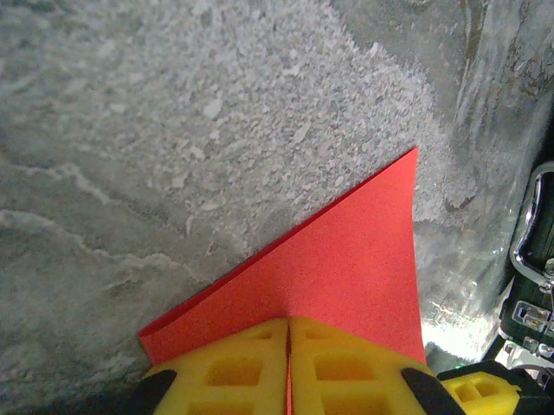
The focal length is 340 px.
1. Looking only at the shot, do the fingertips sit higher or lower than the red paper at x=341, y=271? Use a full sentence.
The fingertips are lower in the shot.
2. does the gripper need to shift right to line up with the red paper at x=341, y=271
Yes.
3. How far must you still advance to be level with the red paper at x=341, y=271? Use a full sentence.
Ignoring sideways offset, the red paper at x=341, y=271 is ahead of the fingertips along the gripper's axis by 0.015 m.
